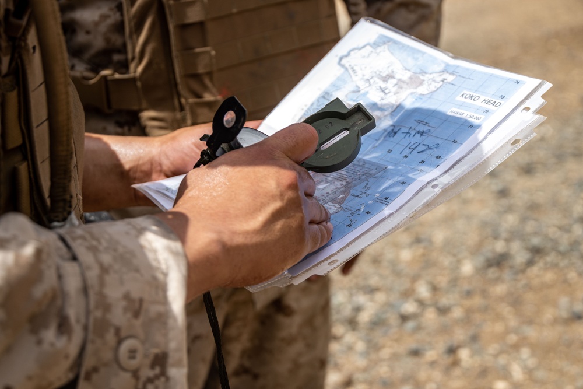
How long is the plastic sheet protector at (407,135) from one end to the other? [cm] Don't use digits.
Thirty-one centimetres.
